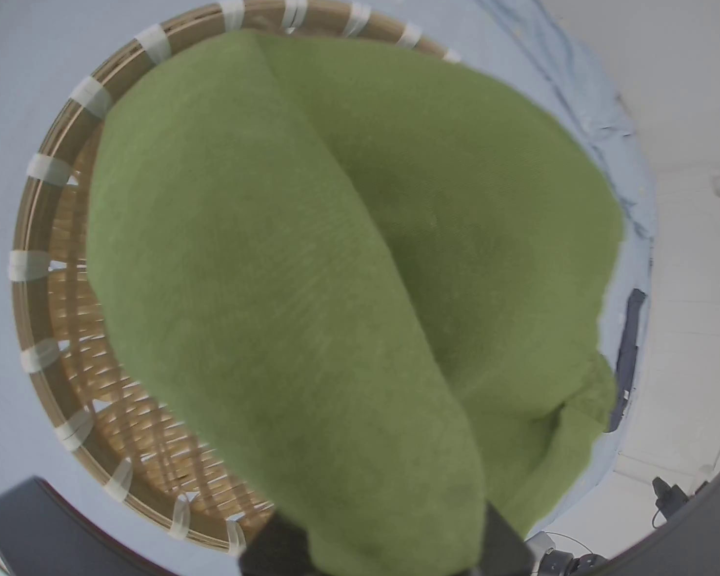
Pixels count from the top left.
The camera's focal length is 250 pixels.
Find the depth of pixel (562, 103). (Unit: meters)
Approximately 0.33 meters.
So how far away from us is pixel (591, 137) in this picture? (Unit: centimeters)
Maybe 36 centimeters.
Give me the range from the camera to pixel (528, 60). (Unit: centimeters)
Looks like 28 centimeters.
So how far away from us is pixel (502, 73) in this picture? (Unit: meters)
I'd estimate 0.25 meters.
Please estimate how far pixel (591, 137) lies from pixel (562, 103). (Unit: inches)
It's about 5 inches.
